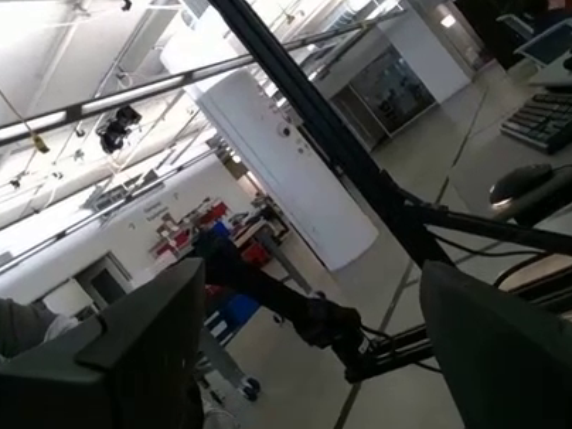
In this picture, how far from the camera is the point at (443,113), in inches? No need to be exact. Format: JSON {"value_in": 203}
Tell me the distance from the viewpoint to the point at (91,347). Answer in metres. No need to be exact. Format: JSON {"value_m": 0.06}
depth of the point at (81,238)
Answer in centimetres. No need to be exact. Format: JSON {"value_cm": 504}
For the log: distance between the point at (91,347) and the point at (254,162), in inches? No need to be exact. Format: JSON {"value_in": 178}
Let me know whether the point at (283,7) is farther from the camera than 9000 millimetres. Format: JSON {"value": false}
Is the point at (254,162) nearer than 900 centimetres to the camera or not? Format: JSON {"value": true}
